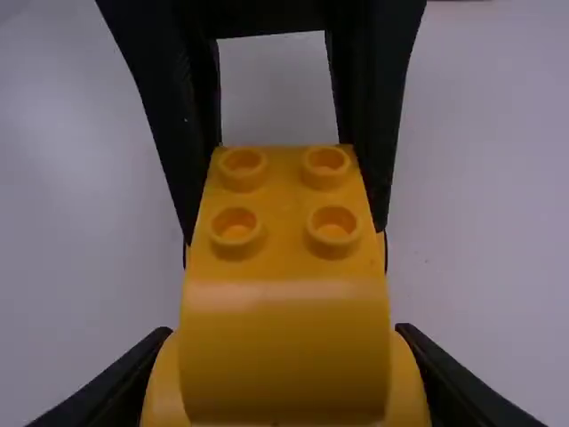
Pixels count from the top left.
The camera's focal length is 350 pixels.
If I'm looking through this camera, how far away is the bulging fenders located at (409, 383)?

6.6 cm

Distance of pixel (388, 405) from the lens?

6.5 cm

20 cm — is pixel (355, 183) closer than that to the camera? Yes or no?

yes

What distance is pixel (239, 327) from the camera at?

5.4 cm

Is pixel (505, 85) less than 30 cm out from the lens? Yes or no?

yes

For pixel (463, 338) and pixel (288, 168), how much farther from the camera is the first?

3.1 cm

